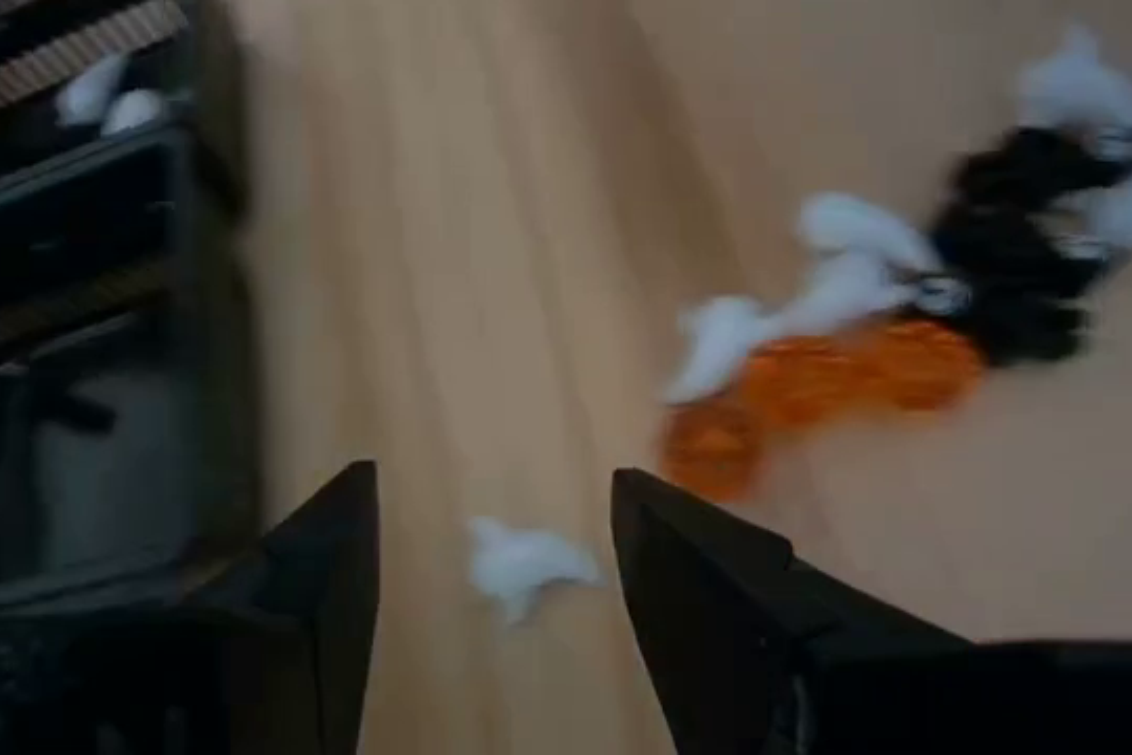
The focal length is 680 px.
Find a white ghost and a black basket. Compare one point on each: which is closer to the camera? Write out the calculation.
White ghost: at (523, 558), depth ≈ 16.2 cm
Black basket: at (26, 336), depth ≈ 23.7 cm
Comparison: 16.2 < 23.7
Answer: white ghost
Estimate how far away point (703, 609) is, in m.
0.078
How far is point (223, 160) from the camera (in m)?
0.202
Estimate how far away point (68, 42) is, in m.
0.254
